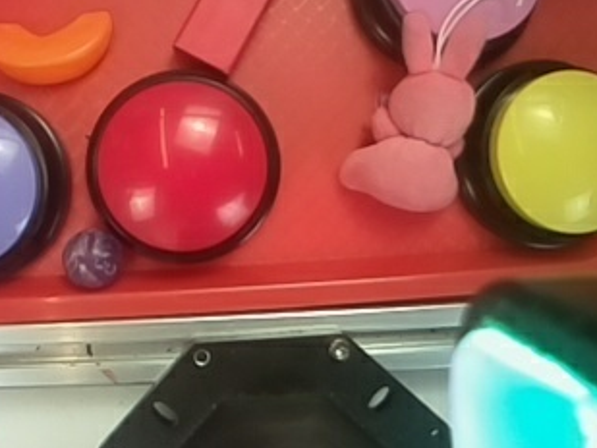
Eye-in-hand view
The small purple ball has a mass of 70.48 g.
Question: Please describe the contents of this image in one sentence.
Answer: A red tray holds several round, coloured buttons with black rims, a pink plush bunny, a small purple marbled ball, an orange curved piece and a red block, with dark equipment visible along the lower edge.

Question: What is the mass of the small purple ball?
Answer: 70.48 g

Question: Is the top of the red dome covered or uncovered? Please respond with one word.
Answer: Uncovered

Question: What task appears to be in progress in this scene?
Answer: A gripper appears to be positioned to interact with the items in a tray, although the exact task is not clear.

Question: Estimate, in the real 3D scene, the distance from the pink plush bunny at [408, 138] to the small purple ball at [93, 257]. Measure in inches. Roughly is fine. Answer in a sentence.
Answer: The real-world distance between the pink plush bunny at [408, 138] and the small purple ball at [93, 257] is approximately 6 inches.

Question: From where this photo was taken, how far away is the spot at pixel [460, 161] in inches? Roughly is fine. Answer in a sentence.
Answer: From where the picture was taken, the spot at pixel [460, 161] is about 12 inches away.

Question: I want to know how far the pink plush bunny at [408, 138] is from the camera. Measure in inches. Roughly is fine. Answer in a sentence.
Answer: The depth at the pink plush bunny at [408, 138] is 11 inches.

Question: I'd like the distance from the camera to the small purple ball at [93, 257]. Measure in inches. Roughly is fine. Answer in a sentence.
Answer: The z-distance from the camera to the small purple ball at [93, 257] is 11 inches.

